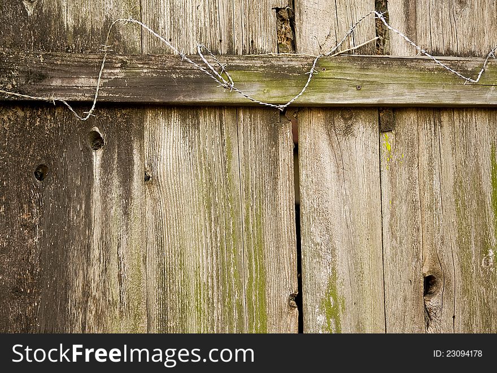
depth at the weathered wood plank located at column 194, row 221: 33.4 in
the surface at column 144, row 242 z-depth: 33.1 in
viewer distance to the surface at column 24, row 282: 32.0 in
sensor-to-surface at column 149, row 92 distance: 31.9 in
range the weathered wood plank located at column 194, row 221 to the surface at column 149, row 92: 7.6 in
